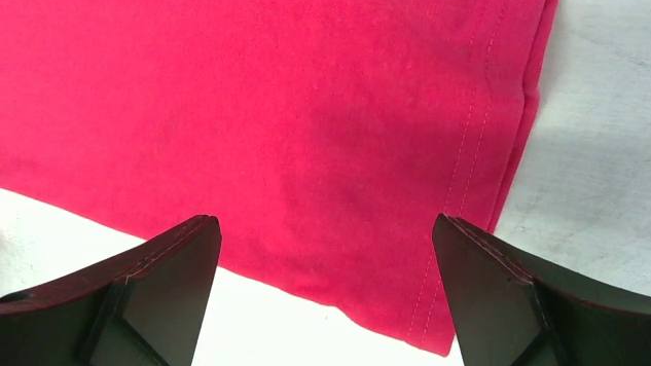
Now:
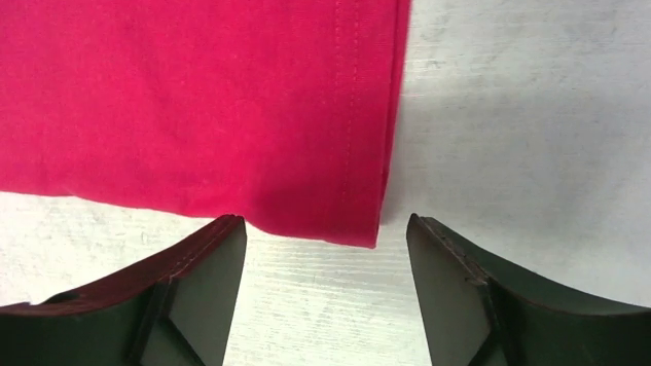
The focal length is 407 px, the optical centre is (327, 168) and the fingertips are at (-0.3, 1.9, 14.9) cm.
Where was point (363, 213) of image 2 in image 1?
[441, 321]
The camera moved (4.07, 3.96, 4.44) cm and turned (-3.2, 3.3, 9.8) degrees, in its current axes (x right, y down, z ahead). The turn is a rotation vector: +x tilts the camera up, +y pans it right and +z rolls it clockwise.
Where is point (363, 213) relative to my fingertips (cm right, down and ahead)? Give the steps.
In image 1: (441, 321)
Lens distortion: small
Corrected for the turn = (441, 321) rotated by (3.2, -3.3, -9.8) degrees = (436, 275)
Disparity in x = 436 - 363 = 73 px
Pixels from centre = 436 - 327 = 109 px
Depth = (focal length * move right - pixels from centre * move ahead) / disparity = (407 * 4.07 - 109 * 4.44) / 73 = (1656.49 - 483.96) / 73 = 1172.53 / 73 = 16.1 cm
Right of the camera = (x - centre x) * depth / focal length = (363 - 327) * 16.1 / 407 = 1.4 cm
Down from the camera = (y - centre y) * depth / focal length = (213 - 168) * 16.1 / 407 = 1.8 cm
Offset = (right, down, depth) - fingertips = (1.4, 1.8, 16.1) - (-0.3, 1.9, 14.9) = (1.7, -0.1, 1.2) cm
Between the fingers? maybe
